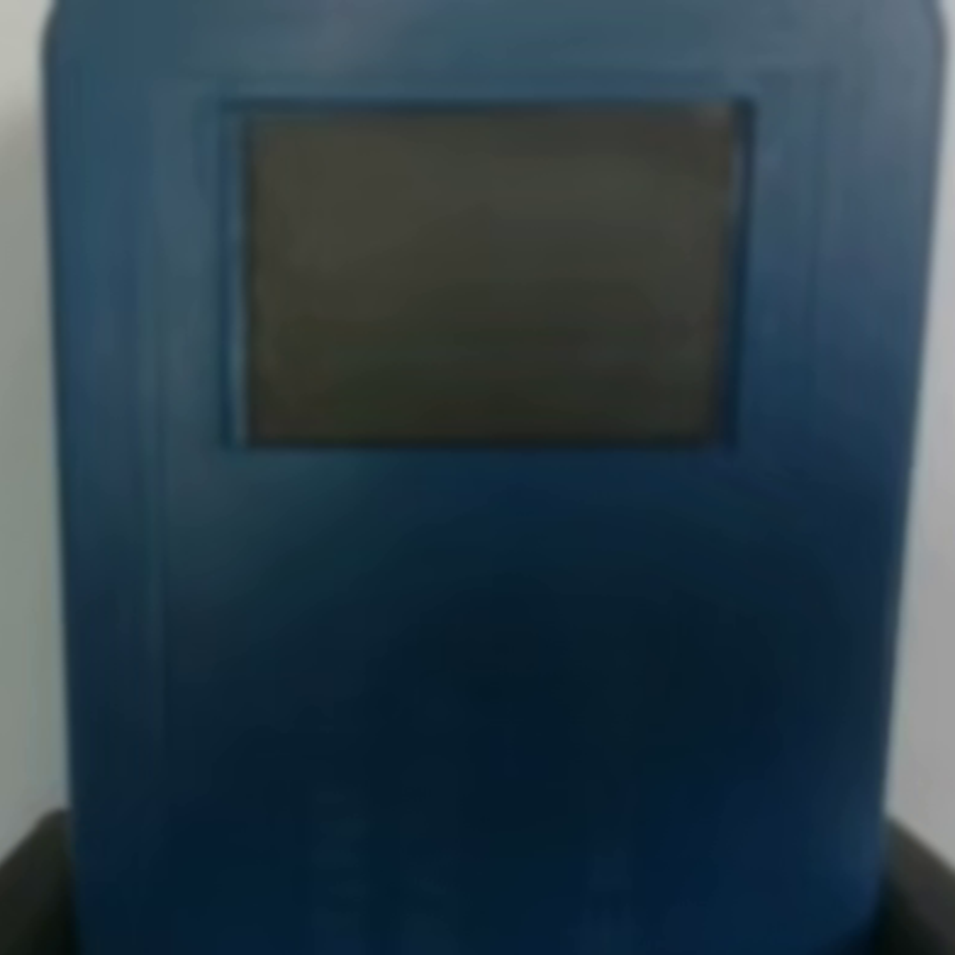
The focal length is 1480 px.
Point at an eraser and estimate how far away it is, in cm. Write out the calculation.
Location: (493, 632)
Opposite edges: (64, 584), (900, 584)
Apparent span = 900 - 64 = 836 px
Real span ~ 5.2 cm
Depth = focal length * real span / apparent span = 1480 * 5.2 / 836 = 9.2 cm
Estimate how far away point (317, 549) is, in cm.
9.2
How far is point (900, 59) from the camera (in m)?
0.086
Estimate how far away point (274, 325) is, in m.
0.089
